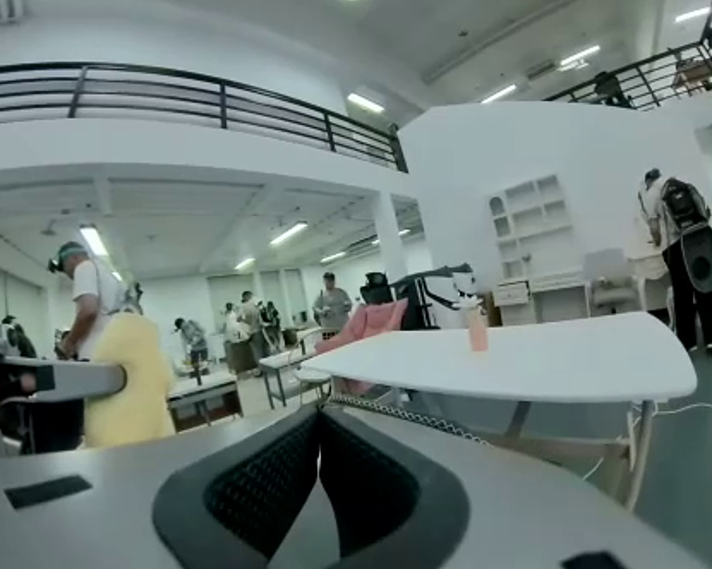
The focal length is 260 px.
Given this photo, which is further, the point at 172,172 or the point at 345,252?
the point at 345,252

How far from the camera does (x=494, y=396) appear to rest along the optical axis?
48.4 centimetres

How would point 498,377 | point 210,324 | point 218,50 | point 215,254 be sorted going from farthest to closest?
point 210,324 > point 215,254 > point 218,50 > point 498,377

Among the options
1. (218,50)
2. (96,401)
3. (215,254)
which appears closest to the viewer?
(96,401)

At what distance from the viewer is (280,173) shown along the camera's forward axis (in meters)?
2.498

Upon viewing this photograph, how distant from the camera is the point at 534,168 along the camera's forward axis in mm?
2772

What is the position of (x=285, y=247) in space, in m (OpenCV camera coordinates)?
(-1.581, -0.834, 5.656)

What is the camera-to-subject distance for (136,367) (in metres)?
0.189

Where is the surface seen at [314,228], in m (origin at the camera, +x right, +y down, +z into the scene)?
(-0.864, -1.188, 5.372)

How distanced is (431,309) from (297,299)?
408.0 cm

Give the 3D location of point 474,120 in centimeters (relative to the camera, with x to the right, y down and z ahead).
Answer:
(174.3, -229.7, 321.0)

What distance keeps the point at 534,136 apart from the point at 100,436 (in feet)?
13.316

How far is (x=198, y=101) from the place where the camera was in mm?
2036

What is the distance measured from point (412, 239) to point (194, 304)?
5794 millimetres

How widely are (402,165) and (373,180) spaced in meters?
1.258

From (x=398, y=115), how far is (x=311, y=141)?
4.557 m

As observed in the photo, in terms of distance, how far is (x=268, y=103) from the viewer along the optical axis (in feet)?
9.028

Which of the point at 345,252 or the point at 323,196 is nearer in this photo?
the point at 323,196

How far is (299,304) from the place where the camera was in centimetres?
627.1

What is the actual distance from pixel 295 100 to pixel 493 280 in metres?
3.584

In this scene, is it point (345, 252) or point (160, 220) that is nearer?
point (160, 220)

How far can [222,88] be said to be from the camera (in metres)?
2.249

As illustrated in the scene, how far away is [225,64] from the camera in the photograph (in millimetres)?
2493
